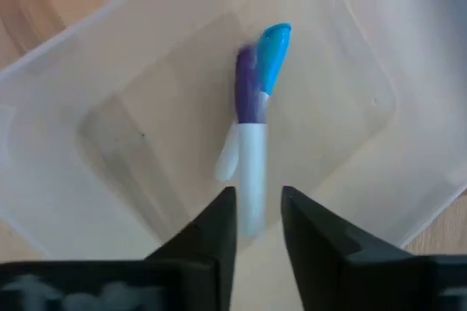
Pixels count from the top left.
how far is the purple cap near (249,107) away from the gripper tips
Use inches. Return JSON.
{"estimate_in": 2.0}
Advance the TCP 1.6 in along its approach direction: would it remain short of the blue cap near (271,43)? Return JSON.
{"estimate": true}
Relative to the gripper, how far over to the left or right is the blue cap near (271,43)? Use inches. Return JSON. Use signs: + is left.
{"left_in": -0.3}
